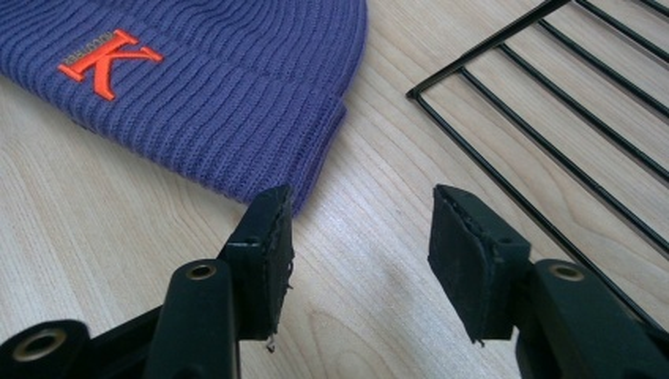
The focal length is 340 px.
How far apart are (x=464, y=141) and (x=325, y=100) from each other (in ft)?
0.240

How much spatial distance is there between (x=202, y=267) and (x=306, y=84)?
13.2 centimetres

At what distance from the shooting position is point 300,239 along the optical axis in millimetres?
159

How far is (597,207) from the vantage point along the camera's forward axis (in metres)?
0.159

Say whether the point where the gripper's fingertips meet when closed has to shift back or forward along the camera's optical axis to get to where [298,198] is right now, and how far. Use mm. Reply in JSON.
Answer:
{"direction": "forward", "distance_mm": 46}

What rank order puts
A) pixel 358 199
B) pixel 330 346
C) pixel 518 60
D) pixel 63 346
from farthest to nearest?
pixel 518 60 → pixel 358 199 → pixel 330 346 → pixel 63 346

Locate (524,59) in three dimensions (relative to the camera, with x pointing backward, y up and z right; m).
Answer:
(-0.190, 0.073, 0.107)

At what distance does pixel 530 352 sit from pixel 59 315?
182 mm

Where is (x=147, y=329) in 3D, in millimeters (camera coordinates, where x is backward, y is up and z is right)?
(-65, -27, -35)

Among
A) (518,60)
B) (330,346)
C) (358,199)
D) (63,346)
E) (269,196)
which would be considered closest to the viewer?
(63,346)

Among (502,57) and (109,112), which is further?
(502,57)

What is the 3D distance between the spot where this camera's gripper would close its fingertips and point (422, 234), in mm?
57

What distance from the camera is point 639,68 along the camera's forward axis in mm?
188

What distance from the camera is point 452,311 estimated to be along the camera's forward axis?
0.474ft

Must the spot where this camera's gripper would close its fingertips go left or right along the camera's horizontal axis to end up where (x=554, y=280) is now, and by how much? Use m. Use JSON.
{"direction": "right", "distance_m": 0.032}

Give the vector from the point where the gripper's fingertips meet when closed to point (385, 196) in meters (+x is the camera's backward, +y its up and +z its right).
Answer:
(-0.053, 0.003, 0.016)

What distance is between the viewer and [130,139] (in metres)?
0.164

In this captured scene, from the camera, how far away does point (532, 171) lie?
168mm

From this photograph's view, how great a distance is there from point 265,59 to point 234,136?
0.052m

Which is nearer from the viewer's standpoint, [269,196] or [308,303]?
[269,196]

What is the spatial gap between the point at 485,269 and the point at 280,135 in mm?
118

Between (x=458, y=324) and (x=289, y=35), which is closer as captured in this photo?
(x=458, y=324)

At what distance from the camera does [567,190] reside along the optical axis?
16.3cm

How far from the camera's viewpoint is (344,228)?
0.526 ft

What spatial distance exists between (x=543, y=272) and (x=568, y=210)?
11.7 centimetres

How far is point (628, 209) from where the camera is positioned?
0.158m

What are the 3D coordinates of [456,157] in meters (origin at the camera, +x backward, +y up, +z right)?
(-0.172, 0.016, 0.062)
